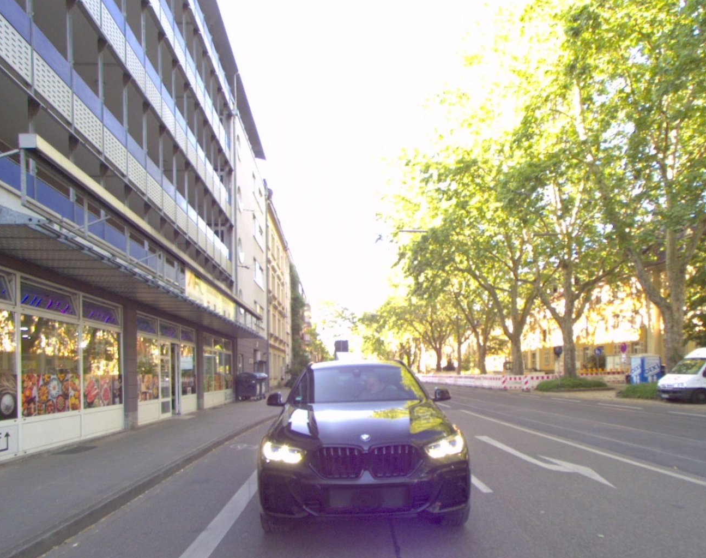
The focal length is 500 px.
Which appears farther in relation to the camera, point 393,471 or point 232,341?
point 232,341

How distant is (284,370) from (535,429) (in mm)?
35302

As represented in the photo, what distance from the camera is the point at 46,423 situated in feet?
27.6

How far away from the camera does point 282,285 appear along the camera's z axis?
1913 inches

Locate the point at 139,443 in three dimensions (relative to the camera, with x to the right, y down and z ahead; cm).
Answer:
(-464, 356, 1033)

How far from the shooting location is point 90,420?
32.6ft

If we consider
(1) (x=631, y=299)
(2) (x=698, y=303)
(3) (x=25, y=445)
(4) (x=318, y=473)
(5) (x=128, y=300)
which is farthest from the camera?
(1) (x=631, y=299)

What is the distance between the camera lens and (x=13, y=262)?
7518 mm

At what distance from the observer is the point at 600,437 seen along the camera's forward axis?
10767 mm

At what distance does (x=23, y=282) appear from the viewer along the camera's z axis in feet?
26.9

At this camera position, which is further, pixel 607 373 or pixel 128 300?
pixel 607 373

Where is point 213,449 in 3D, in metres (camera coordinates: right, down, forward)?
(-2.93, 3.58, 9.96)

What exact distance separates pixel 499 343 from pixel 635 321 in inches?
1229

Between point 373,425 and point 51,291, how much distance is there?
23.6 feet

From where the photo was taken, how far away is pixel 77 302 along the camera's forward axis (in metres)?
9.96

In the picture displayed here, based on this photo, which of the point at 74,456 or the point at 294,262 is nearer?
the point at 74,456

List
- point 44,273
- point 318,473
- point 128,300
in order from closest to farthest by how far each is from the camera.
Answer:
point 318,473 → point 44,273 → point 128,300

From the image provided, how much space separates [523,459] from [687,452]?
3114mm

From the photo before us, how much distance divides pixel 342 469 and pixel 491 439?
25.5ft

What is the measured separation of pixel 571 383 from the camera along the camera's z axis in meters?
32.5

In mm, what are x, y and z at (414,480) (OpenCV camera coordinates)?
(496, 1635, 3811)

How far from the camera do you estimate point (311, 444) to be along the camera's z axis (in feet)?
13.4

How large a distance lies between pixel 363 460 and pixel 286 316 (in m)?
46.5
